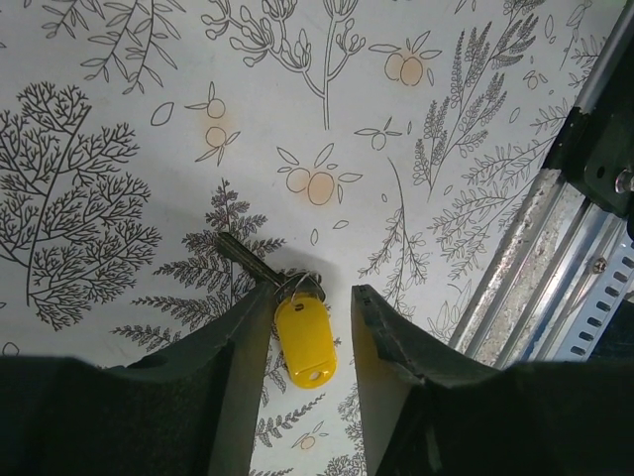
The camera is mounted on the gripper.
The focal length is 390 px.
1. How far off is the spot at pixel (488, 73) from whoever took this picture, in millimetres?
165 mm
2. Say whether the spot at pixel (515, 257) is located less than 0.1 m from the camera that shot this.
no
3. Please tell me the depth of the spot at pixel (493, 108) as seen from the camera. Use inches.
6.7 in
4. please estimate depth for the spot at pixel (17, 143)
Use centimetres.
10.9 cm
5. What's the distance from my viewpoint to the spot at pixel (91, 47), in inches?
4.3 in
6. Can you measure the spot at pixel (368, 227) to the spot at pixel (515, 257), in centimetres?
9.8 cm
